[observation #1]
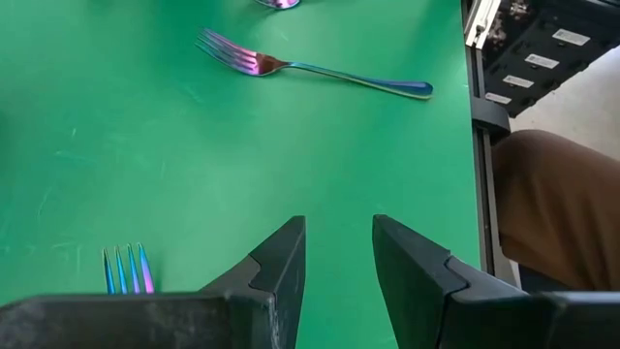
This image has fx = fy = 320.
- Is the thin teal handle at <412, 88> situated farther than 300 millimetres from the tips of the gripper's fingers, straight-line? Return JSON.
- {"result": false}
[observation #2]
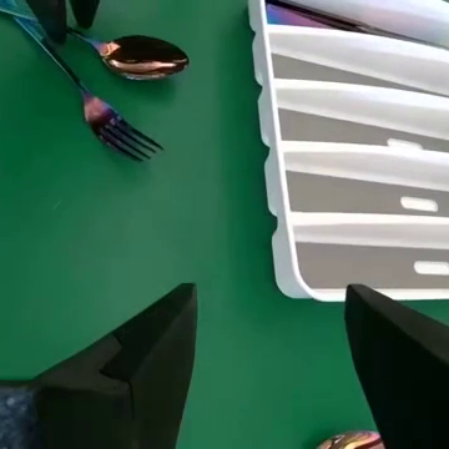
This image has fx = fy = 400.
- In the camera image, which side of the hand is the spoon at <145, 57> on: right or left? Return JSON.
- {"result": "left"}
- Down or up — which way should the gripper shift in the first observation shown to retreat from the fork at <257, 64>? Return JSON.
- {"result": "down"}
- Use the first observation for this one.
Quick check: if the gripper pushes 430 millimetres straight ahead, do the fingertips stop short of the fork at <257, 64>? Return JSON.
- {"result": false}
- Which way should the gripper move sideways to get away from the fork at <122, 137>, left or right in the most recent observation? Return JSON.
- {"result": "right"}
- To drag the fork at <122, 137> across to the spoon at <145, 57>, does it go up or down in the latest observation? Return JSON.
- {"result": "up"}
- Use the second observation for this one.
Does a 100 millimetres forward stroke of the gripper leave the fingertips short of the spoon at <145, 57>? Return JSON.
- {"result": true}
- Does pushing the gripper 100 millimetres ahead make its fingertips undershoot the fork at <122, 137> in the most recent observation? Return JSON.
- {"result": true}
